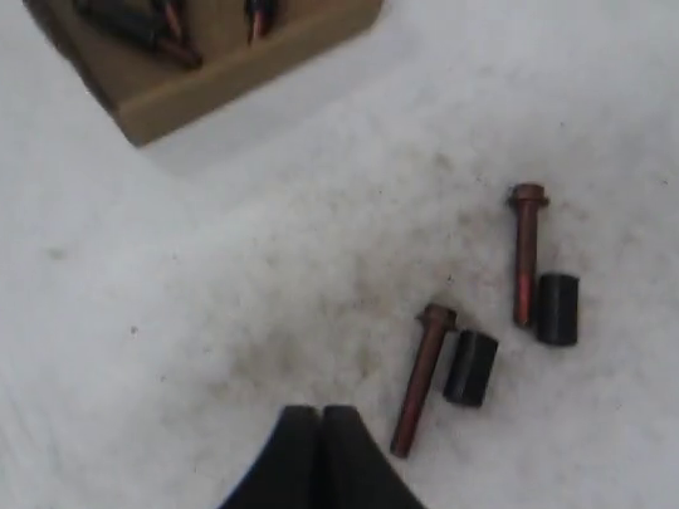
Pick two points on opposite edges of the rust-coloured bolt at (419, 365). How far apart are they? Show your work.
Actual size ≈ 7.1 cm
Opposite edges: (389, 448), (442, 307)
Apparent size = √((442 − 389)² + (448 − 307)²) = 151 px
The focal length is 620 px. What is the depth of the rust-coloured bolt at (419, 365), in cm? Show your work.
Distance from the camera = focal length × actual size / apparent size = 620 × 7.1 / 151 = 29.2 cm
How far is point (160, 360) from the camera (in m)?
0.294
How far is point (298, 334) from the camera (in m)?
0.302
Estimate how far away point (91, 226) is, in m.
0.309
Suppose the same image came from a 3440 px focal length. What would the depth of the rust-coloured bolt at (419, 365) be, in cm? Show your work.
Distance from the camera = focal length × actual size / apparent size = 3440 × 7.1 / 151 = 161.7 cm
